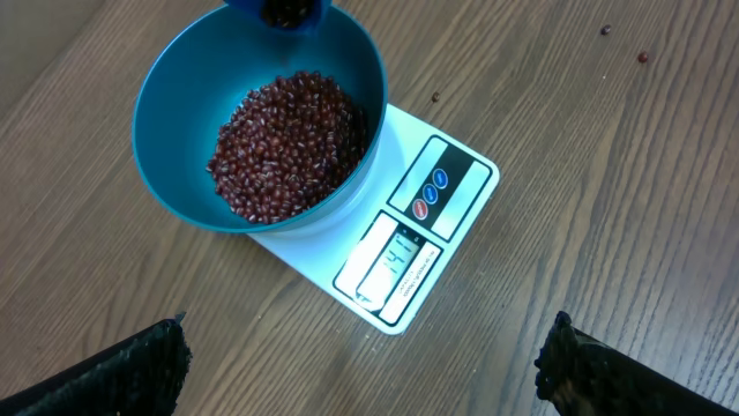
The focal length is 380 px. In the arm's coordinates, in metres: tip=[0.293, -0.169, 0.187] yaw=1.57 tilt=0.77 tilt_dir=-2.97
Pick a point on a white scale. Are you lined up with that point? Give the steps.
White scale: at (373, 252)
Spot straight below the gripper: (411, 332)
Error right in the image ≈ -0.026 m
Error up in the image ≈ 0.056 m
Image right, in the arm's axes = (cos(yaw), sin(yaw)) = (cos(1.57), sin(1.57)) = (0.001, 1.000)
Image up, in the arm's axes = (-sin(yaw), cos(yaw)) = (-1.000, 0.001)
Move = error right × image right + error up × image up = -0.026 × (0.001, 1.000) + 0.056 × (-1.000, 0.001) = (-0.056, -0.026) m
Target = tip + move = (0.293, -0.169) + (-0.056, -0.026) = (0.237, -0.195) m
Distance to move = √((-0.056)² + (-0.026)²) = 0.062 m
Lined up (within 0.02 m)? 0.062 ≥ 0.02, so no
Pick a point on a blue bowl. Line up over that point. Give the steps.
Blue bowl: at (226, 57)
Spot straight below the gripper: (411, 332)
Error right in the image ≈ -0.130 m
Error up in the image ≈ 0.198 m
Image right, in the arm's axes = (cos(yaw), sin(yaw)) = (cos(1.57), sin(1.57)) = (0.001, 1.000)
Image up, in the arm's axes = (-sin(yaw), cos(yaw)) = (-1.000, 0.001)
Move = error right × image right + error up × image up = -0.130 × (0.001, 1.000) + 0.198 × (-1.000, 0.001) = (-0.198, -0.130) m
Target = tip + move = (0.293, -0.169) + (-0.198, -0.130) = (0.095, -0.299) m
Distance to move = √((-0.198)² + (-0.130)²) = 0.237 m
Lined up to begin with (within 0.02 m)? 0.237 ≥ 0.02, so no
